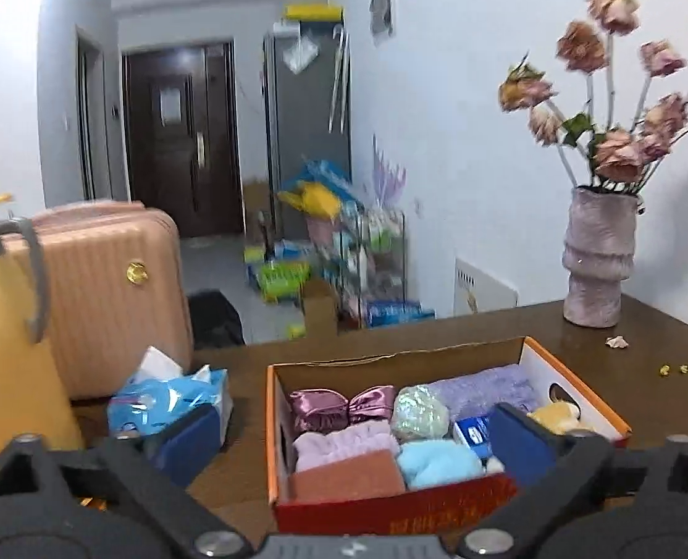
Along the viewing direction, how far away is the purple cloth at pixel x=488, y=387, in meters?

0.51 m.

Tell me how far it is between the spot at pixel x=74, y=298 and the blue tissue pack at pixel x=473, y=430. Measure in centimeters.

49 cm.

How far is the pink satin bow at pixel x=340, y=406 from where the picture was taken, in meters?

0.48 m.

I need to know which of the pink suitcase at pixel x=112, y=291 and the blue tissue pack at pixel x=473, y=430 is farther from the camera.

The pink suitcase.

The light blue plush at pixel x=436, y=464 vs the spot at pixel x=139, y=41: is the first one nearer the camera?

Yes.

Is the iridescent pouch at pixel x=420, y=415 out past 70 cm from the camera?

No.

